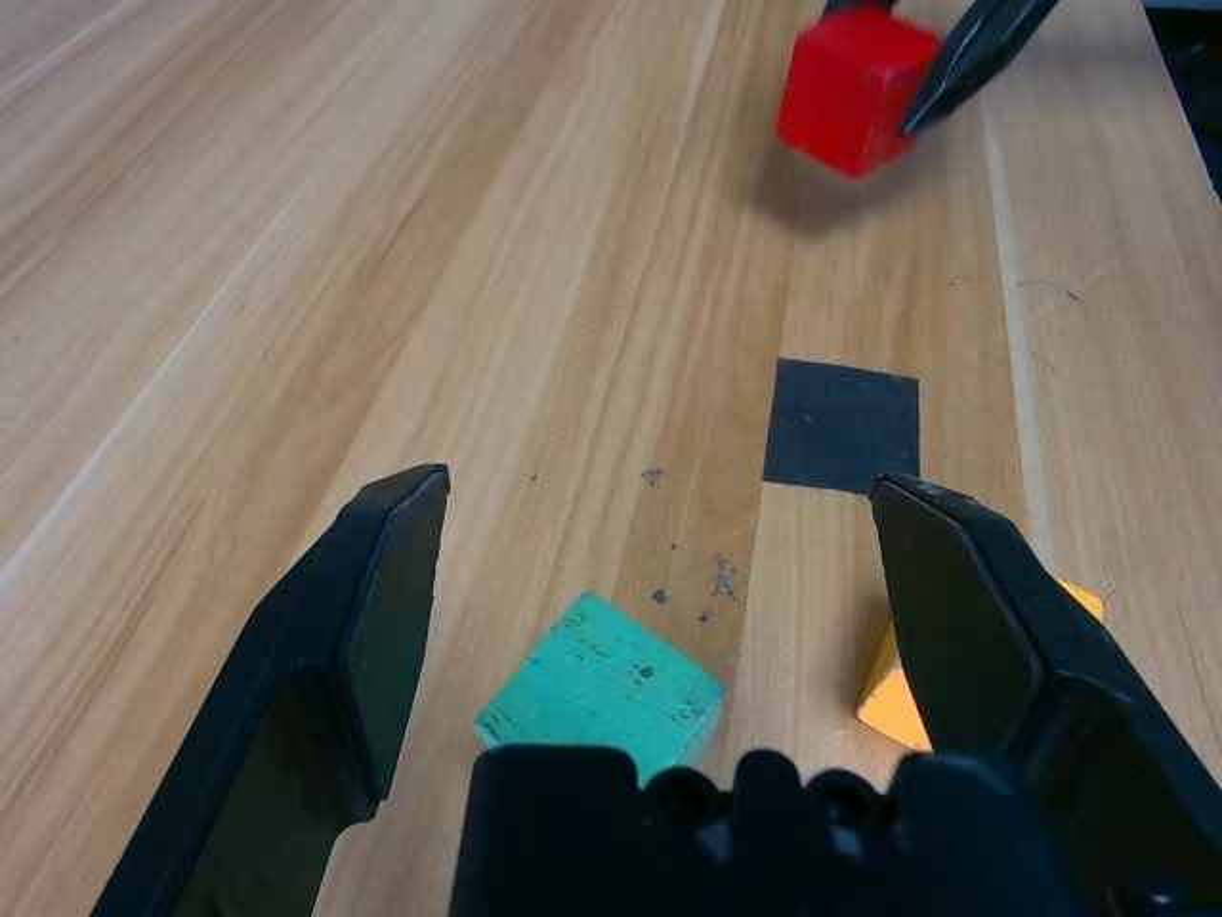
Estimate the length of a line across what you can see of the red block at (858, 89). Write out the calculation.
Real size ≈ 4.8 cm
Endpoints: (790, 72), (910, 103)
Size in the image = sqrt((910 - 790)^2 + (103 - 72)^2) = 124 px
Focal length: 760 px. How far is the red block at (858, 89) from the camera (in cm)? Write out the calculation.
Depth = focal length * real size / size in the image = 760 * 4.8 / 124 = 29.4 cm
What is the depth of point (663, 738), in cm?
15.9
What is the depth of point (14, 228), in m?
0.34
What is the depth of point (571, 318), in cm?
29.6
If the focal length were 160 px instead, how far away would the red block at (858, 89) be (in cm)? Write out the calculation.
Depth = focal length * real size / size in the image = 160 * 4.8 / 124 = 6.2 cm
